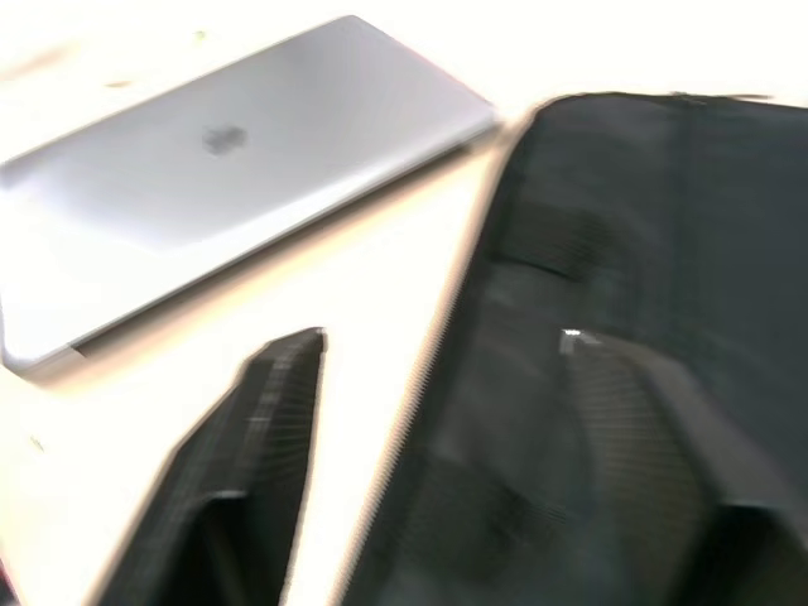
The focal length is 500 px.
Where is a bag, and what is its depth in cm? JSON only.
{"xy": [259, 432], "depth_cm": 6.6}
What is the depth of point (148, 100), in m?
0.37
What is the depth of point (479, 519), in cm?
16.4
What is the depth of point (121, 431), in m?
0.20
